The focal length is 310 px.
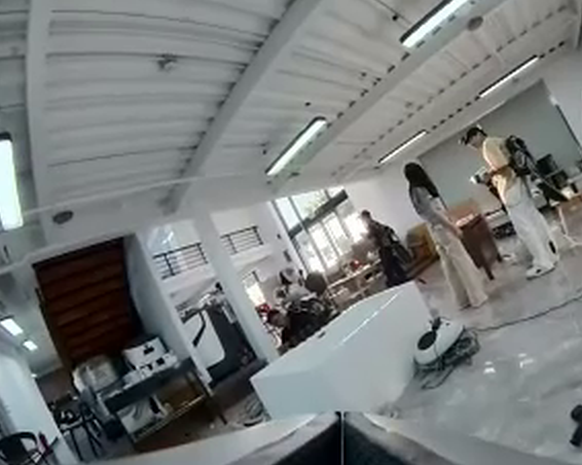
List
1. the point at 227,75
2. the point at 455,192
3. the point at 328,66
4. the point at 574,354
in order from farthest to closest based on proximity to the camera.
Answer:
the point at 455,192
the point at 328,66
the point at 227,75
the point at 574,354

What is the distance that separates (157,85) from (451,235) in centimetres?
292.9

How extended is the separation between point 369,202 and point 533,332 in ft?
12.49

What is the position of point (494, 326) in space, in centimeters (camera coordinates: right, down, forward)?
(160.0, 73.3, 205.9)

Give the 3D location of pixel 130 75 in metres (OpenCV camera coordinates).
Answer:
(-1.220, -1.177, 2.158)

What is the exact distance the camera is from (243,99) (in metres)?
2.79

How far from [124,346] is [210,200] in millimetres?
2564

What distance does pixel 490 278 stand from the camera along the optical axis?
10.777 ft

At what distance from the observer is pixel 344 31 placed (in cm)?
271.0

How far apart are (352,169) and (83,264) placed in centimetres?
436.6

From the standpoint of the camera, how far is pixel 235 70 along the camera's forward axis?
2.67m

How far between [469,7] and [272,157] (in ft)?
10.83

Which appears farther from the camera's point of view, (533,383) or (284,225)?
(284,225)

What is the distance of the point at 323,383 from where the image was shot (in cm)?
159.2

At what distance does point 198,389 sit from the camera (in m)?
3.57

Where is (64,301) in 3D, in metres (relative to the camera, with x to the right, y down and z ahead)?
(-3.392, 0.946, 4.162)

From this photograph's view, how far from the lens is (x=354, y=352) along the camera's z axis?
1.81 meters

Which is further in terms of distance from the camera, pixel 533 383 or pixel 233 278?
pixel 233 278

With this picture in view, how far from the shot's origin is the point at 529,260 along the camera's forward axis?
10.104ft

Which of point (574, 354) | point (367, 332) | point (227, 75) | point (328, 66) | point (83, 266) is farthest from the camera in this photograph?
point (83, 266)

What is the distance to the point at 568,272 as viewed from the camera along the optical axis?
208.9 cm

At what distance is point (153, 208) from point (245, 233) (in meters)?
1.58
